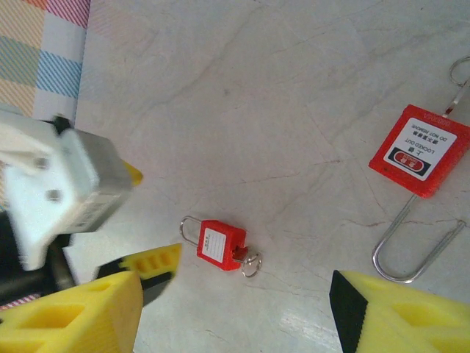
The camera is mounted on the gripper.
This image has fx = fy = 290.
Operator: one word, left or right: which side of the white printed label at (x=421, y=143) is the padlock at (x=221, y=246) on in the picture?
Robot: left
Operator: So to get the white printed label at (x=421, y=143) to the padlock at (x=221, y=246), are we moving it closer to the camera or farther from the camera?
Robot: farther
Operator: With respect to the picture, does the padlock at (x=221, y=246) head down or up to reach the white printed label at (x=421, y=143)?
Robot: up
